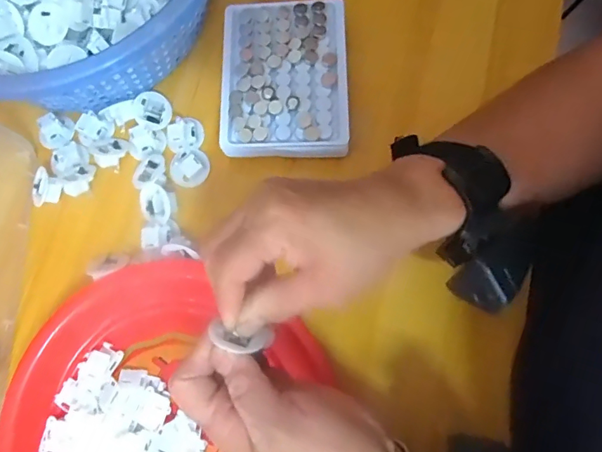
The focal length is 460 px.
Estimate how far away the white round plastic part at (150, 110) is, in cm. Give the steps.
Edge pixels: (133, 111), (173, 111)
Physical size: about 3.3 cm
Size in the image = 173 - 133 = 40 px
Depth = focal length * physical size / size in the image = 460 * 3.3 / 40 = 38.0 cm
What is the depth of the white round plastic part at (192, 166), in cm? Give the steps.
Edge pixels: (169, 168), (210, 168)
Physical size: about 3.3 cm
Size in the image = 210 - 169 = 41 px
Depth = focal length * physical size / size in the image = 460 * 3.3 / 41 = 37.0 cm
